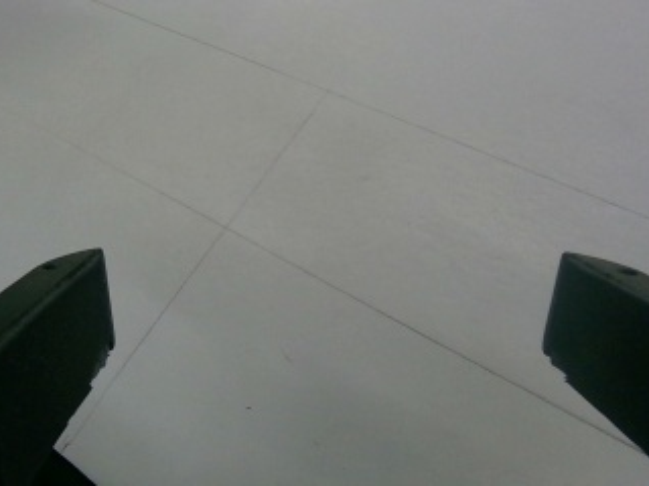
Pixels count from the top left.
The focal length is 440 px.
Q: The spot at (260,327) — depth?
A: Maybe 7.0 inches.
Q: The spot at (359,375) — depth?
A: Maybe 6.7 inches.
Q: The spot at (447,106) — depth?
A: Maybe 8.9 inches.
